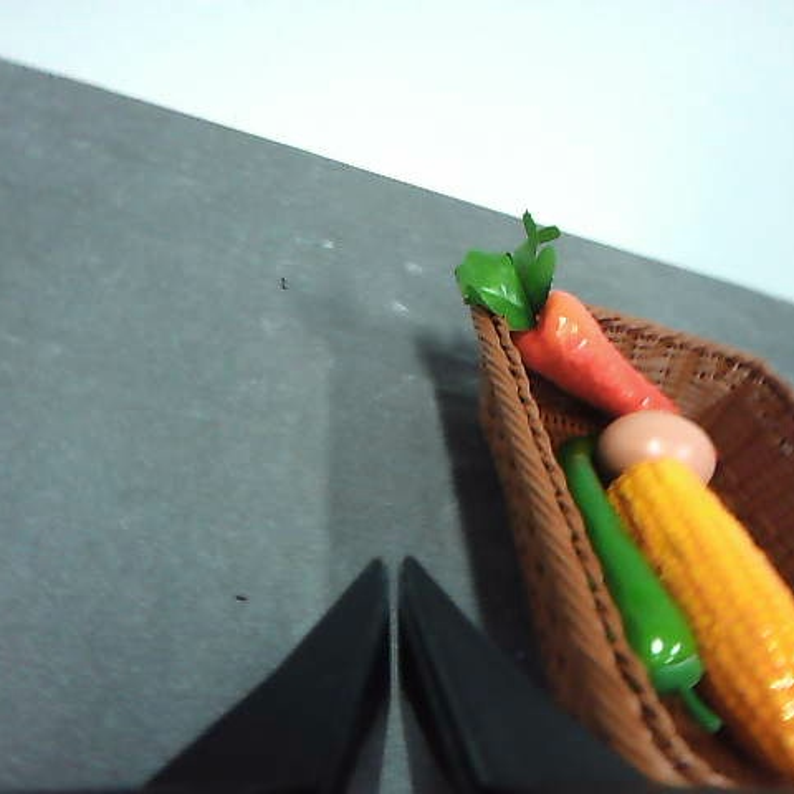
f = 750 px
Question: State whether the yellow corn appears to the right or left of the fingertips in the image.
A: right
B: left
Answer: A: right

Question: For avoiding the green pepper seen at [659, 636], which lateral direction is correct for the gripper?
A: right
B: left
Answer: B: left

